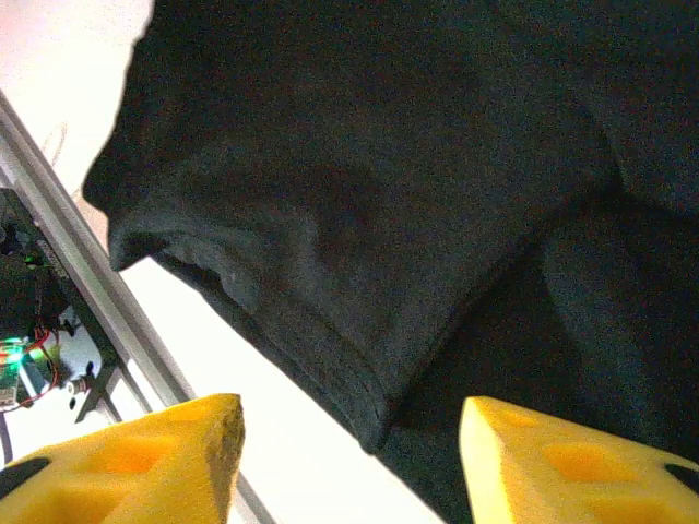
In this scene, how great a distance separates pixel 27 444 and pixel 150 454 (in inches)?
14.57

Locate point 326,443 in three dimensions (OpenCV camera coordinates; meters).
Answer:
(-0.009, 0.080, 0.188)

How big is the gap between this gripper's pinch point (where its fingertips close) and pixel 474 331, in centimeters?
6.5

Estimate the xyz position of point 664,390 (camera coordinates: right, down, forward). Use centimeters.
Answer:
(8.5, 3.4, 11.3)

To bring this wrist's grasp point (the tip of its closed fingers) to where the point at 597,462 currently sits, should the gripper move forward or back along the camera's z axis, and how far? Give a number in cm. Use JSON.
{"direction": "back", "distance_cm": 2.5}

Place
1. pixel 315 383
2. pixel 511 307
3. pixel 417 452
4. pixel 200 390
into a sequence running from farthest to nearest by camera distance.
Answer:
pixel 200 390
pixel 315 383
pixel 417 452
pixel 511 307

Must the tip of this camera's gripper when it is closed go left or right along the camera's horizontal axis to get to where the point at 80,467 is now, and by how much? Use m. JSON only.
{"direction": "left", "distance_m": 0.041}

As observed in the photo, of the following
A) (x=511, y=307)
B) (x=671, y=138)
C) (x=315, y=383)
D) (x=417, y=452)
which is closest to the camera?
(x=671, y=138)

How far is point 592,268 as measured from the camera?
123 mm

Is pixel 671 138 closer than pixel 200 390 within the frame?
Yes

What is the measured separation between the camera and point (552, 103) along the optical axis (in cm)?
13.0

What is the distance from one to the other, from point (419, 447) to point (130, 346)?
0.193 meters

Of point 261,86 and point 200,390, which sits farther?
point 200,390

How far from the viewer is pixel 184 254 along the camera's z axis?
0.218 metres

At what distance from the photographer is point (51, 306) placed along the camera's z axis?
302mm

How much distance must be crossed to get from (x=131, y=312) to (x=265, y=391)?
0.114m

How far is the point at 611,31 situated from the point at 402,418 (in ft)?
0.459

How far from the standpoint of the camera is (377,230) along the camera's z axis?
0.537 ft

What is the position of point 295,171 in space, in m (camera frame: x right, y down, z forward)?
(-0.022, -0.037, 0.178)

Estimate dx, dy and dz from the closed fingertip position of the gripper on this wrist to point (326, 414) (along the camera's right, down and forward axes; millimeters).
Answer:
(-11, 33, 94)

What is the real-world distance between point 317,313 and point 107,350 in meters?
0.176

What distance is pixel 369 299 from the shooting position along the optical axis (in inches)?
6.49

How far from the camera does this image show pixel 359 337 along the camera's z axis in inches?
6.54

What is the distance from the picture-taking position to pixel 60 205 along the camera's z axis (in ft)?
1.010

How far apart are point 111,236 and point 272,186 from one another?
0.096 m

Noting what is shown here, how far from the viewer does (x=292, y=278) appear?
0.603ft

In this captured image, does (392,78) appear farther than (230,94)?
No
